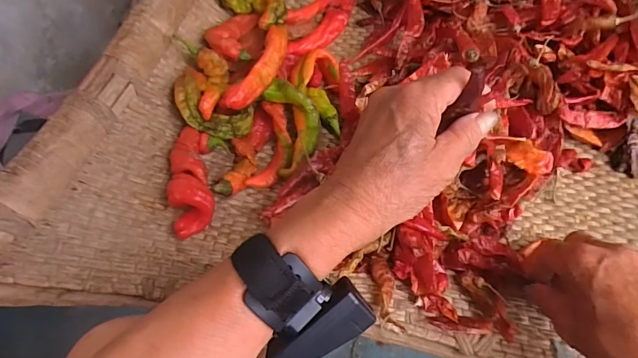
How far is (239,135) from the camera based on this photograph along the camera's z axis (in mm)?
410

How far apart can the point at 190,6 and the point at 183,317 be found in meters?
0.34

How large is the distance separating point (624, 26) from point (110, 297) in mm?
583

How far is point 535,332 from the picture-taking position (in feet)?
1.05

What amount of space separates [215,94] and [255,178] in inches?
3.41

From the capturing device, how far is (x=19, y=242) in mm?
300

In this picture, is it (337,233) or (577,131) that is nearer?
(337,233)

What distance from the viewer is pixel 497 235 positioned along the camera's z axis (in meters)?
0.38

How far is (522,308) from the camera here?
1.099 feet

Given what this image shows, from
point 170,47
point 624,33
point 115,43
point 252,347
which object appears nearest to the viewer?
point 252,347

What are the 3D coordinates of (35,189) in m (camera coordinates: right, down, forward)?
(-0.208, 0.007, 0.306)

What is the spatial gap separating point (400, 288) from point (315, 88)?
0.23m

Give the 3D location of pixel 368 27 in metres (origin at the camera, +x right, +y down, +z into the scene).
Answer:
(0.061, -0.190, 0.521)

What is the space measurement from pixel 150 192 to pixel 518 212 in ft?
1.09

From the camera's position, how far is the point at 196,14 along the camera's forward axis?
435mm

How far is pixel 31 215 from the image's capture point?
0.30m

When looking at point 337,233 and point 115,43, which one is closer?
point 337,233

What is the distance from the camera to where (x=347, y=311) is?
0.810 feet

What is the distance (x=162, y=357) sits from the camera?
0.20 m

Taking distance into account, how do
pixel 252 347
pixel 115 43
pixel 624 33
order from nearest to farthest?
pixel 252 347
pixel 115 43
pixel 624 33

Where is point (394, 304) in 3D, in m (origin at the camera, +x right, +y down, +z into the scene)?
(0.059, 0.098, 0.326)

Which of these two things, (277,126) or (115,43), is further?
(277,126)

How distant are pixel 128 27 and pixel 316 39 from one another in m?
0.20
